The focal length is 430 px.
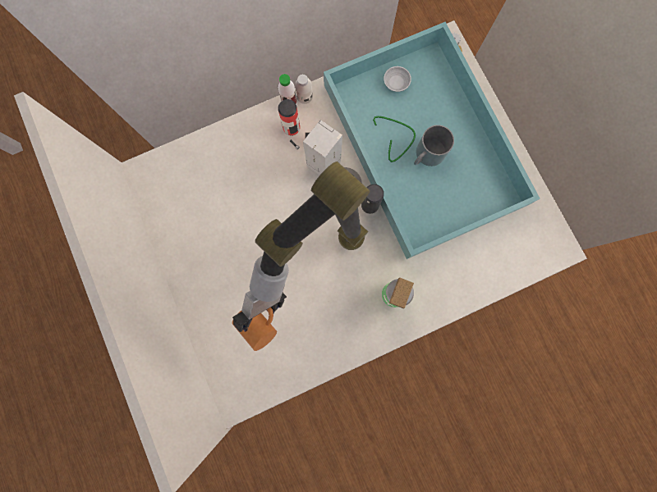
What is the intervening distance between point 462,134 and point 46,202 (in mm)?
1841

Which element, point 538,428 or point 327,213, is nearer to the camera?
point 327,213

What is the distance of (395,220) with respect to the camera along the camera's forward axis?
1211 mm

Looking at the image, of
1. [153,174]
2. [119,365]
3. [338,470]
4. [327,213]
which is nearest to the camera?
[327,213]

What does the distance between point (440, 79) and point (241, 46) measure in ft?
2.384

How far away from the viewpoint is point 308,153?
118.9cm

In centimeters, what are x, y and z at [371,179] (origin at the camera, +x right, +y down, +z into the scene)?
(12.6, -19.5, 126.7)

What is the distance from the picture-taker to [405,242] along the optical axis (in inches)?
47.28

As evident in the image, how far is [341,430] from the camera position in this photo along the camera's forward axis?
183.4 cm

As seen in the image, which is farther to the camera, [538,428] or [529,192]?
[538,428]

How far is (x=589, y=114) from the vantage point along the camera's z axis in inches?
51.40

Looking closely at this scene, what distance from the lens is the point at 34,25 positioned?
3.747 feet

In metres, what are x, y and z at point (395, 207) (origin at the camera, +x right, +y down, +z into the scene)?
(0.199, -0.116, 1.291)

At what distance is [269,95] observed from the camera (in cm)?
196.6

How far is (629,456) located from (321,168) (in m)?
1.778

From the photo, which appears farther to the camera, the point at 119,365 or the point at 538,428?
the point at 538,428

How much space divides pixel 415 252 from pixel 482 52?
38.65 inches

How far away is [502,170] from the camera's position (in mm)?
1306

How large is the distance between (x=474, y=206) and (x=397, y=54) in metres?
0.525

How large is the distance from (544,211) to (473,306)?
0.358m

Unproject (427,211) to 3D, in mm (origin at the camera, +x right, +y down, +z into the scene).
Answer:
(293, -103, 1288)

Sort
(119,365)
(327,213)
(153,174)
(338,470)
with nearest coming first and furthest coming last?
(327,213), (119,365), (153,174), (338,470)

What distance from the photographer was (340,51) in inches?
73.95
